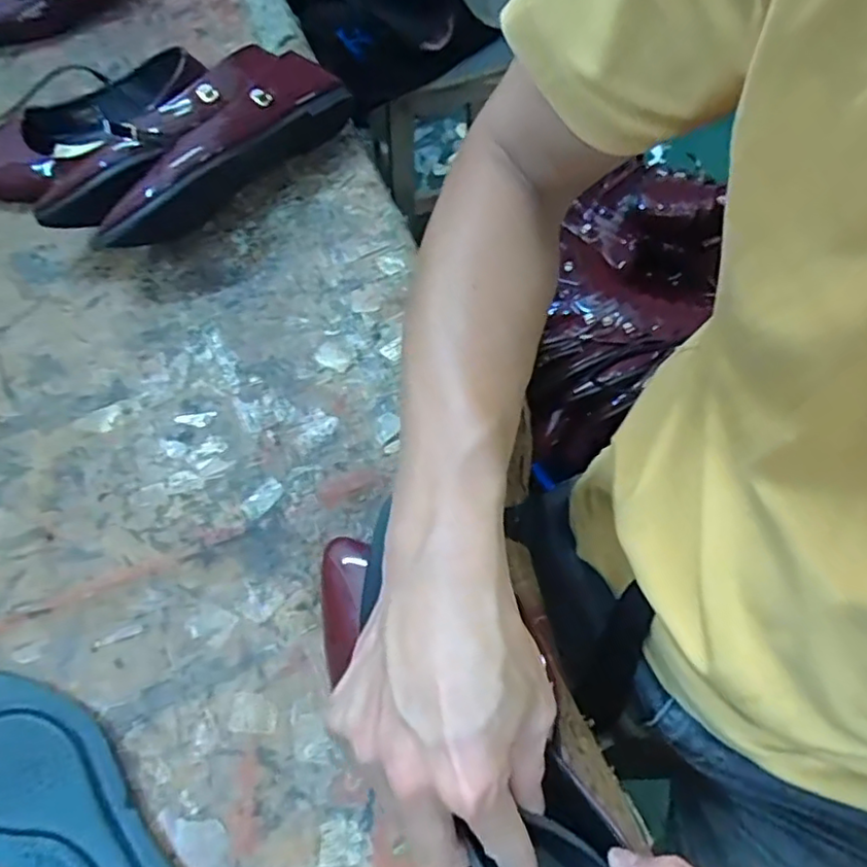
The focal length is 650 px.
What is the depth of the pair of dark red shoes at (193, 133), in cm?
51.3
